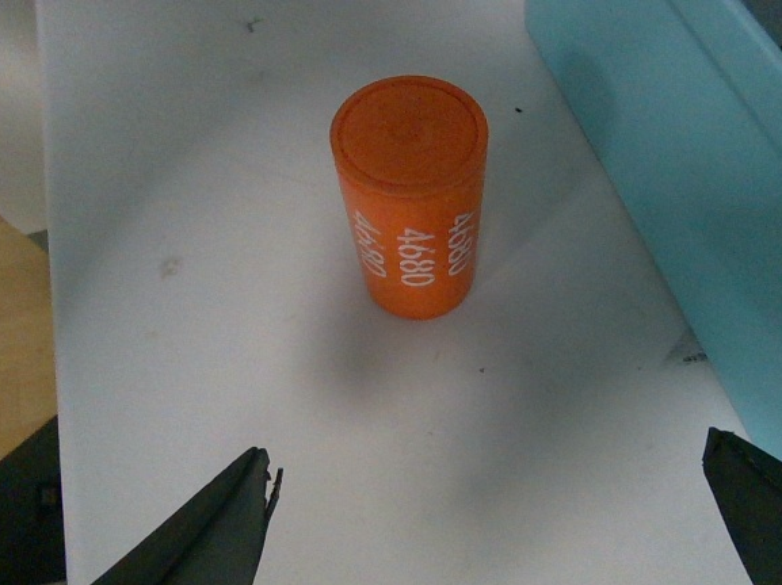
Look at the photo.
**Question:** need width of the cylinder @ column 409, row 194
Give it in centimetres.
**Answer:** 4.2 centimetres

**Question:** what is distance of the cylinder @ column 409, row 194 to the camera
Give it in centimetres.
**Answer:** 14.8 centimetres

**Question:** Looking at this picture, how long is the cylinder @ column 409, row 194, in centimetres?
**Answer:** 8.8 centimetres

